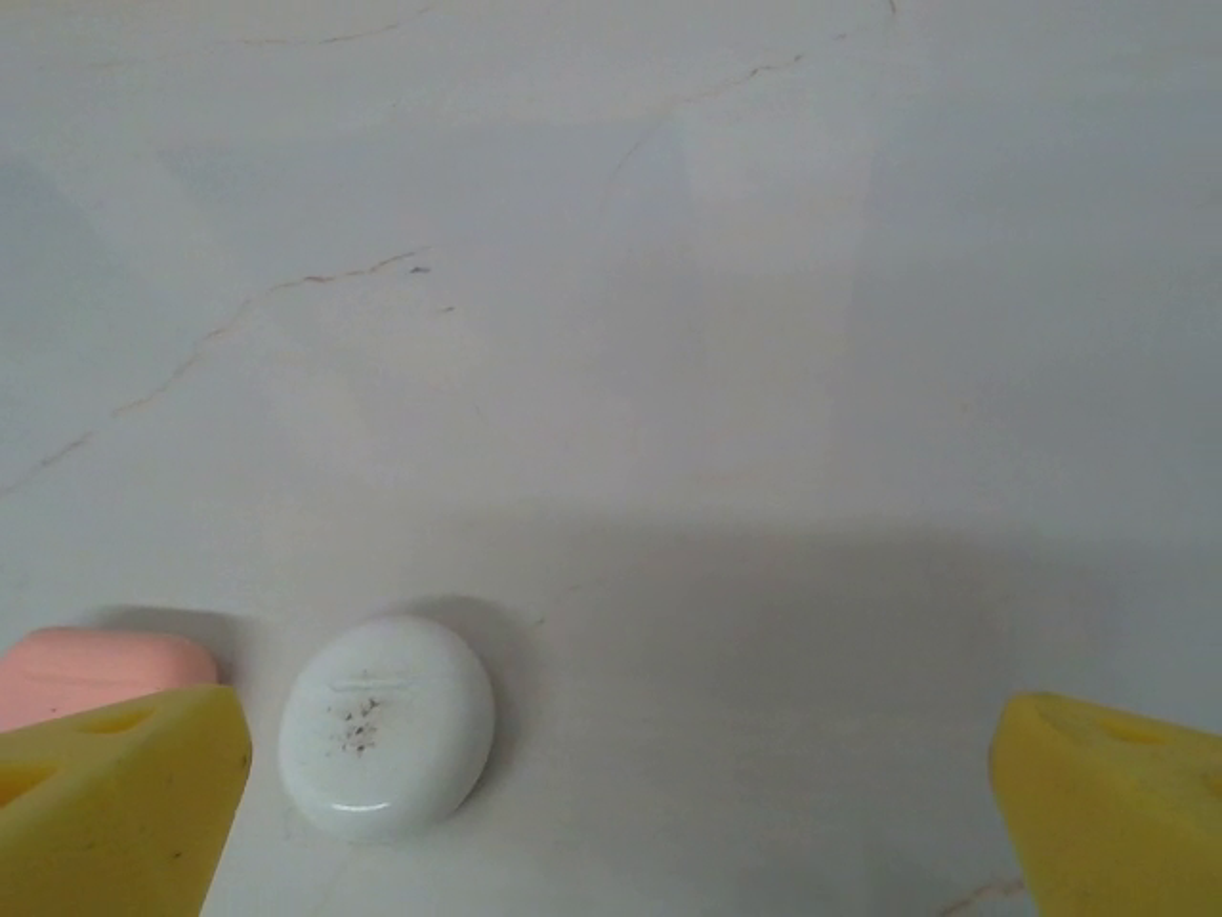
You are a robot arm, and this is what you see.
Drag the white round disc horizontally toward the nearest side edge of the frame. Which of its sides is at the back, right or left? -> Right
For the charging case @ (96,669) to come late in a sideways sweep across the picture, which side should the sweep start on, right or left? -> Right
